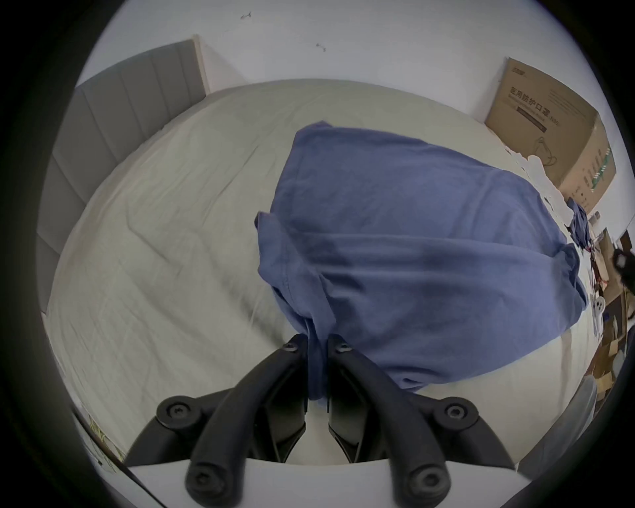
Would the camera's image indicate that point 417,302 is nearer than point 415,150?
Yes

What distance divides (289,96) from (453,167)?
47.3cm

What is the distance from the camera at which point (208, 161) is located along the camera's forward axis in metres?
0.237

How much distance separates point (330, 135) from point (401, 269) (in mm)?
221

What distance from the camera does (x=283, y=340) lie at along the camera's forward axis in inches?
4.93

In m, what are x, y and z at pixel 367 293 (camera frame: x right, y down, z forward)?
(0.038, 0.030, 0.139)

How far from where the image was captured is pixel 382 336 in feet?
0.410

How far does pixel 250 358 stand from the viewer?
11.7 cm

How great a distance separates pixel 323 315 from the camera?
116 millimetres

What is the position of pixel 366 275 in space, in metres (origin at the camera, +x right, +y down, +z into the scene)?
(0.039, 0.016, 0.145)

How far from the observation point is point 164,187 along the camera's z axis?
0.703 ft

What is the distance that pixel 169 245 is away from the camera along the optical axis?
163 millimetres

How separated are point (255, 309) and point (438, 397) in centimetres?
16.5

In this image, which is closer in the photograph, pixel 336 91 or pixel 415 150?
pixel 415 150

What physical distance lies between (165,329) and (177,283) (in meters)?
0.045

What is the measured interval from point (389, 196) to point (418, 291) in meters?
0.109

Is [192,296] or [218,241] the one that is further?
[218,241]

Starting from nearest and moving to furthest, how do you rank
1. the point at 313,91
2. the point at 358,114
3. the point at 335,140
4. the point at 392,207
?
the point at 392,207 < the point at 335,140 < the point at 358,114 < the point at 313,91

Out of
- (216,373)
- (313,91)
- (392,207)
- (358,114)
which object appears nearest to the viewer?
(216,373)

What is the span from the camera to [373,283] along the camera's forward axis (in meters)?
0.142

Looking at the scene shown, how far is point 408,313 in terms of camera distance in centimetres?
13.4

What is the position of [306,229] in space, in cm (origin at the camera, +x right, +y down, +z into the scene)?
(-1.1, -2.3, 17.0)

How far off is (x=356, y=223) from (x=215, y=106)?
25.05 inches
